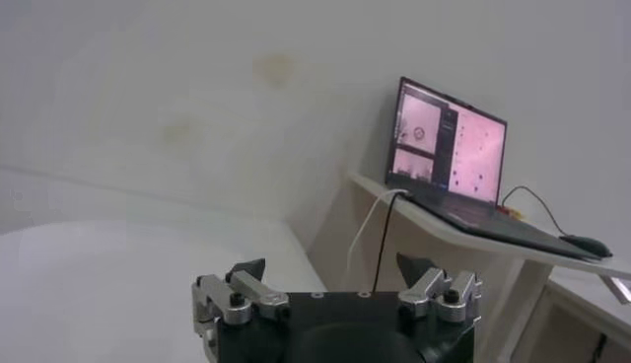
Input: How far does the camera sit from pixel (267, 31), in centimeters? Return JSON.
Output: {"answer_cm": 64.5}
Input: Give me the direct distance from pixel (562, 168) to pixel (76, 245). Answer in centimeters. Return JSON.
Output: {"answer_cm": 122.9}
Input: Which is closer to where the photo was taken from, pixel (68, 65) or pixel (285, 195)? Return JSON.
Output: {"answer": "pixel (68, 65)"}
